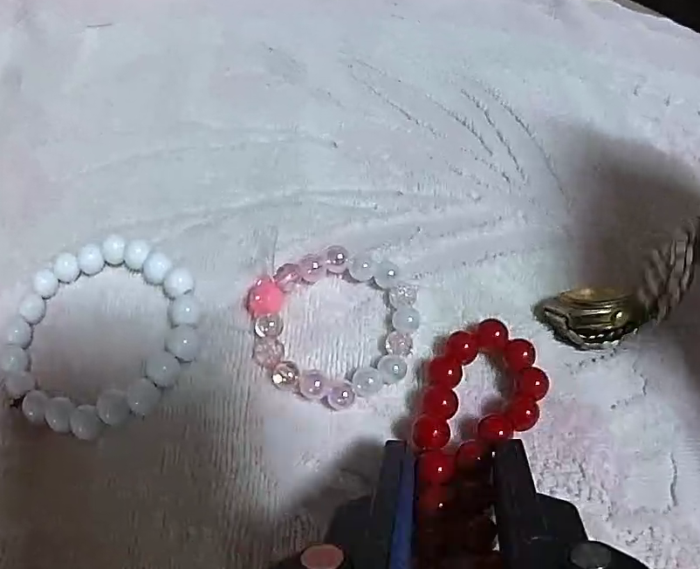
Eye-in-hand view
camera depth of the spot at pixel <431, 69>:
27.3 cm
measured depth of the spot at pixel <275, 531>:
11.7 cm
depth to the spot at pixel <236, 302>:
15.8 cm
depth order the spot at pixel <420, 333> vs the spot at pixel <571, 24> - farther:
the spot at pixel <571, 24>
viewer distance to the spot at pixel <539, 2>:
38.6 cm
est. distance the spot at pixel <539, 2> to the spot at pixel <467, 527>:
42.2 cm
